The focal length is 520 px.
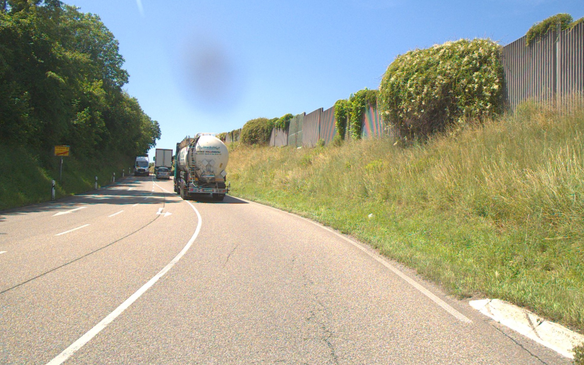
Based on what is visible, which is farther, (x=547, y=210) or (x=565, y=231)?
(x=547, y=210)

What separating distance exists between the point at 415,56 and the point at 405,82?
4.31 ft

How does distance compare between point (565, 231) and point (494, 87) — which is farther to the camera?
point (494, 87)

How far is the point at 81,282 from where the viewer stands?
737cm

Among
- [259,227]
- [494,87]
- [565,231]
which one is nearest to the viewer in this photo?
[565,231]

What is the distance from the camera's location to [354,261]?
929 cm

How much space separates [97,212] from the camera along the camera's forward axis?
20222 mm

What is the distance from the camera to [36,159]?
32.6 m

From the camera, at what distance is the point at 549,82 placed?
17405 mm

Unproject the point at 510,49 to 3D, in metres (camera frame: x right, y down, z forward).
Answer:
(8.45, -4.90, 19.75)

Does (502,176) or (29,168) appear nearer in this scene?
(502,176)

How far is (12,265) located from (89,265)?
45.6 inches

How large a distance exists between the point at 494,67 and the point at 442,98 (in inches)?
89.2

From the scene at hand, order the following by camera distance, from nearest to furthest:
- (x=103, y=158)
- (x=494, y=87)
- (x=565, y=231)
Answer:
(x=565, y=231) → (x=494, y=87) → (x=103, y=158)

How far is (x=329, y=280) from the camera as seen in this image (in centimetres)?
756

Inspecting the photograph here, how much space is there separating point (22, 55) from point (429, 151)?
96.4 ft

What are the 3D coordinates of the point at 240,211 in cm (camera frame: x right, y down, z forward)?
(-221, 120, 2223)

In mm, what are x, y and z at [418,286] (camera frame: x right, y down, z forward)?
(1786, 1394, 7259)

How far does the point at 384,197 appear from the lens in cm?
1900

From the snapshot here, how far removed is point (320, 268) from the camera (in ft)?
28.0

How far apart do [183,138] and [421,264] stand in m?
26.7

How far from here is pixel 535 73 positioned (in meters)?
18.1

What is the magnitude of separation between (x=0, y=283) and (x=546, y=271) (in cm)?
760
